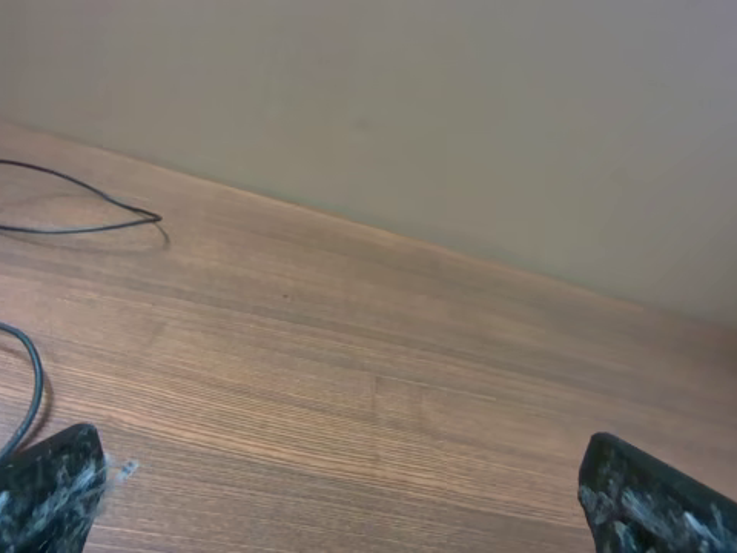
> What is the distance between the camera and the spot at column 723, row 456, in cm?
45.4 cm
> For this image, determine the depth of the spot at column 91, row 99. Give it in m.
0.547 m
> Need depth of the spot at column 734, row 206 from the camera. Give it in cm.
64.3 cm
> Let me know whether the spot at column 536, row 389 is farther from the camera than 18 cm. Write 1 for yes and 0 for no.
1
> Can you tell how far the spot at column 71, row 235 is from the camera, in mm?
410 mm
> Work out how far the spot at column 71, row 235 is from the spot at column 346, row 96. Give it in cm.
31.9 cm
